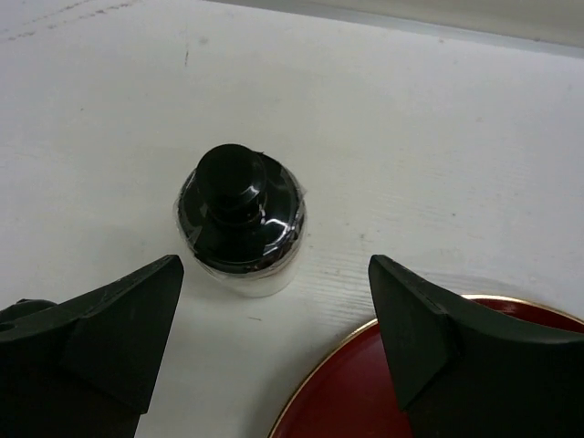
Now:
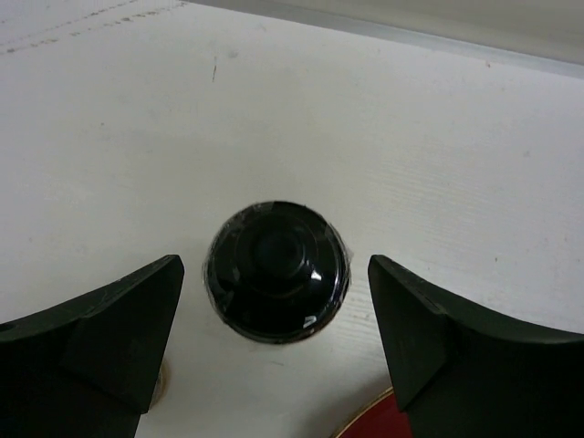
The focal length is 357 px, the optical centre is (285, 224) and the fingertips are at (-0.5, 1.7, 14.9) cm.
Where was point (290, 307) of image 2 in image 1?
[251, 237]
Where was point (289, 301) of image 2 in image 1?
[251, 232]
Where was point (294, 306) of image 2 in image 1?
[255, 236]
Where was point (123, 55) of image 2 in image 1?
[99, 45]
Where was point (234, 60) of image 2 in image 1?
[204, 46]
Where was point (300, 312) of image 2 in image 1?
[260, 241]
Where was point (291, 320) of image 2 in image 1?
[253, 249]
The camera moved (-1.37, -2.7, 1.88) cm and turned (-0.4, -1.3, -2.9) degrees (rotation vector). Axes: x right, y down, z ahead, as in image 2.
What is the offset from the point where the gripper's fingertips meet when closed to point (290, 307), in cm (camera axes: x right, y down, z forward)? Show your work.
Same point in image 1: (251, 237)
Lens distortion: small
With the camera's turn undone = (251, 237) rotated by (0.4, 1.3, 2.9) degrees = (259, 233)
Shift in y = 233 - 307 = -74 px
Pixels from centre = 233 - 224 = 9 px
Depth = (focal length · move down - pixels from centre · move ahead) / shift = (357 · (-2.7) - 9 · 1.88) / (-74) = (-963.9 - 16.92) / (-74) = -980.82 / (-74) = 13.3 cm
Right of the camera = (x - centre x) · depth / focal length = (290 - 285) · 13.3 / 357 = 0.2 cm
Down from the camera = (y - centre y) · depth / focal length = (307 - 224) · 13.3 / 357 = 3.1 cm
From the fingertips = (right, down, depth) - fingertips = (0.2, 3.1, 13.3) - (-0.5, 1.7, 14.9) = (0.7, 1.4, -1.6) cm
If I closed now, would that point be between the fingertips? yes
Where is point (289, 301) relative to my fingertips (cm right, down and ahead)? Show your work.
Same point in image 1: (251, 232)
Lens distortion: small
With the camera's turn undone = (251, 232) rotated by (0.4, 1.3, 2.9) degrees = (259, 228)
Shift in y = 228 - 301 = -73 px
Pixels from centre = 228 - 224 = 4 px
Depth = (focal length · move down - pixels from centre · move ahead) / shift = (357 · (-2.7) - 4 · 1.88) / (-73) = (-963.9 - 7.52) / (-73) = -971.42 / (-73) = 13.3 cm
Right of the camera = (x - centre x) · depth / focal length = (289 - 285) · 13.3 / 357 = 0.1 cm
Down from the camera = (y - centre y) · depth / focal length = (301 - 224) · 13.3 / 357 = 2.9 cm
From the fingertips = (right, down, depth) - fingertips = (0.1, 2.9, 13.3) - (-0.5, 1.7, 14.9) = (0.6, 1.2, -1.6) cm
If I closed now, would that point be between the fingertips? yes
